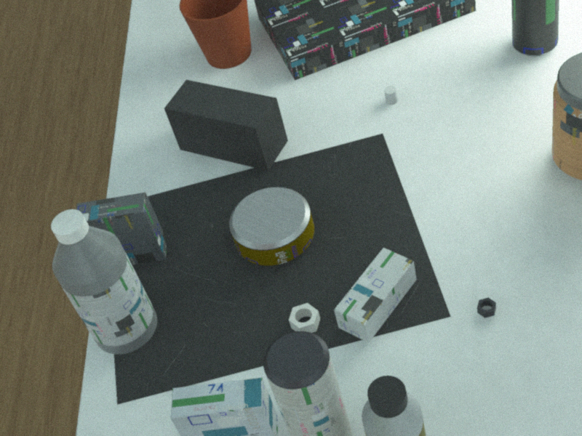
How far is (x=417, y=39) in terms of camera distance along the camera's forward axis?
1.177 meters

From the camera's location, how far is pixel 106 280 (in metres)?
0.867

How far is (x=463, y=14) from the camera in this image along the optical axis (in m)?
1.187

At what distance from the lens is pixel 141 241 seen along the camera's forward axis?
3.253 ft

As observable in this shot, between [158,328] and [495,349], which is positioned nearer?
[495,349]

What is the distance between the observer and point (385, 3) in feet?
3.878

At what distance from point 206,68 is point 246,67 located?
0.055 m

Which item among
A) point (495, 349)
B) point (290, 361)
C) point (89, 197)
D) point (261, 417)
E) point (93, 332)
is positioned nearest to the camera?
point (290, 361)

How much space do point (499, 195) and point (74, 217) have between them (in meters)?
0.432

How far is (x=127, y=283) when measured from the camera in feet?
2.930

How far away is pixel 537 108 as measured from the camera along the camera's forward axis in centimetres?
106.0

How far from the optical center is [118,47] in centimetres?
279.5

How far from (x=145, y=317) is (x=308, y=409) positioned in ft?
0.803

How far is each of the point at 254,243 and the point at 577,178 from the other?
33.7 cm

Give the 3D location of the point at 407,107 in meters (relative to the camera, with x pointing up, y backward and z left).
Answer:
(0.128, -1.101, -0.135)

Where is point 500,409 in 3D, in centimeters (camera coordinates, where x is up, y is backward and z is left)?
(-16.7, -83.0, -18.2)

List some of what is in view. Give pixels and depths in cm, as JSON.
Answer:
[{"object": "can", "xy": [272, 226], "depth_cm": 97.1}, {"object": "cup", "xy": [220, 33], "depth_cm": 115.6}]
